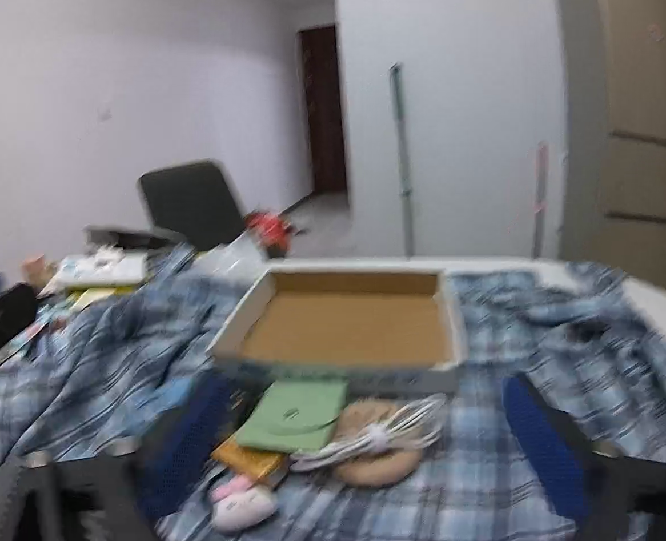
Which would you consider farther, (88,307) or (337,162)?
(337,162)

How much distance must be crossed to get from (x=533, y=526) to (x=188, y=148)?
2.564 meters

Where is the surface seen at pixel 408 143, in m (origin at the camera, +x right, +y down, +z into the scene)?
(0.308, -0.532, 1.371)

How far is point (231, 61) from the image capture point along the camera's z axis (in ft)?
8.235

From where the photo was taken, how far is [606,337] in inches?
10.88

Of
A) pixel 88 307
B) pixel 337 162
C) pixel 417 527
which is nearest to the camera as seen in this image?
pixel 417 527

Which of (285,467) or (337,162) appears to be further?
(337,162)

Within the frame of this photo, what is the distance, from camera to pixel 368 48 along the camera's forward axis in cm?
125.1

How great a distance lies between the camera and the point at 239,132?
9.147ft

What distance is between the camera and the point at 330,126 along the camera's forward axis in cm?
397.1

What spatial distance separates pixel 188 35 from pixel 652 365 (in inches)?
111.79

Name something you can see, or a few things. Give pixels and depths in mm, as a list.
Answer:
- pink plush (241, 505): 190 mm
- cardboard box (353, 324): 416 mm
- plaid cloth (606, 398): 239 mm

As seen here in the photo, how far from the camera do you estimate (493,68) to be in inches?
44.53

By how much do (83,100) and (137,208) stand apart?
736mm

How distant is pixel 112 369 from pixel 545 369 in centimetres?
48.2

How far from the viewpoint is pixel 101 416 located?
0.972 ft

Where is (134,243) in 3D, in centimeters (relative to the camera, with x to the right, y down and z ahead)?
(-40.2, -5.6, 62.7)

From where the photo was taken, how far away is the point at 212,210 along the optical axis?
1078 millimetres
